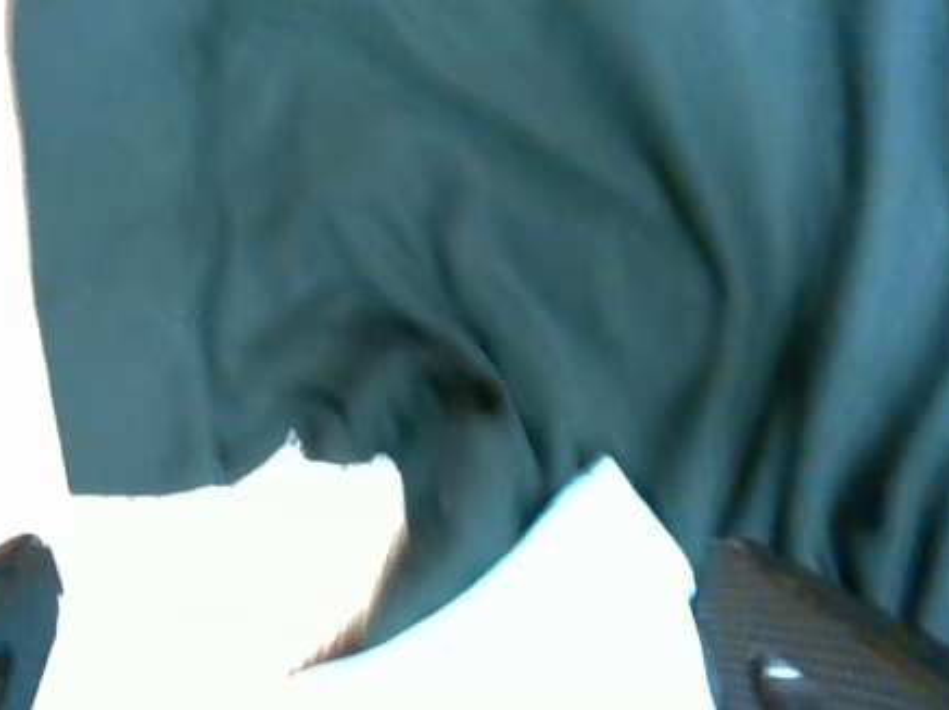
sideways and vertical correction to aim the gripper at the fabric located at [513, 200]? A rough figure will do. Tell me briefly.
It needs 0.04 m to the right and 0.01 m up.
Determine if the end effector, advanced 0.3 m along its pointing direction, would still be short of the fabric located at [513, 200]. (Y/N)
N
